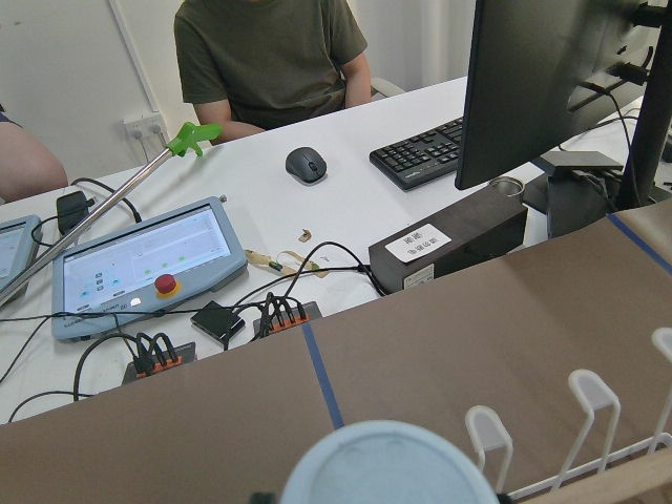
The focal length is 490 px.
[INFO] distance from camera to the spot at pixel (164, 259) (inches): 30.9
[INFO] true distance the prongs @ (594, 398) to the person @ (272, 53) (inches): 46.5
[INFO] shallower of the person @ (272, 53) and the spot at pixel (66, 236): spot at pixel (66, 236)
[INFO] the prongs @ (594, 398) distance from lens (inches): 10.9
[INFO] the spot at pixel (251, 218) depth (from camera) (inches): 34.9
[INFO] z offset the spot at pixel (398, 277) from the spot at pixel (442, 294) (inches): 3.5
[INFO] camera proximity the spot at pixel (476, 53) vs the spot at pixel (109, 255): spot at pixel (476, 53)
